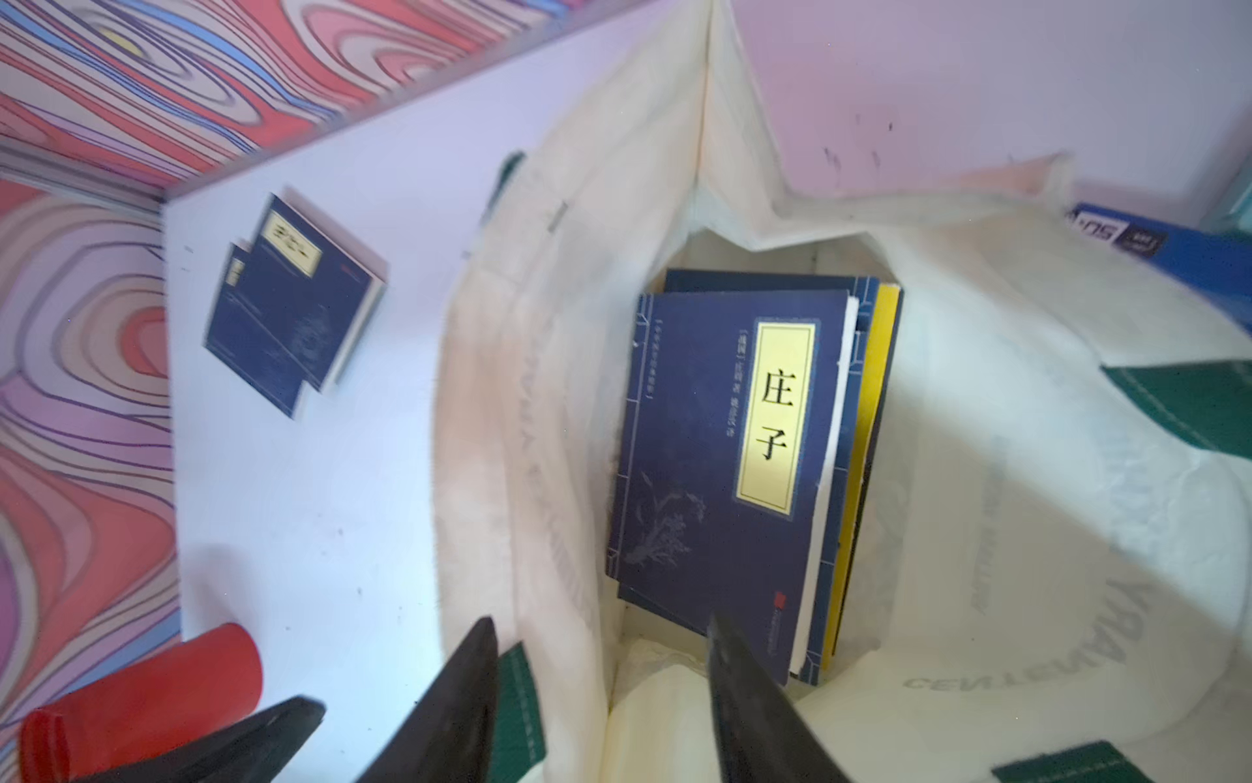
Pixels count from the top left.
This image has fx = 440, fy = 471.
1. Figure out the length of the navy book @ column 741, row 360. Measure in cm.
19.6 cm
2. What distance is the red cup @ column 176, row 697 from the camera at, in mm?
447 mm
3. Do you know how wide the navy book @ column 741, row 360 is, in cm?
12.8 cm
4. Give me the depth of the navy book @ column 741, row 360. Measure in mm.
254 mm
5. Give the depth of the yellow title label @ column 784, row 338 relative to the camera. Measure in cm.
24.0 cm
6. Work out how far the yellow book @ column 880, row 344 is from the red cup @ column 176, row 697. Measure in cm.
69.9 cm
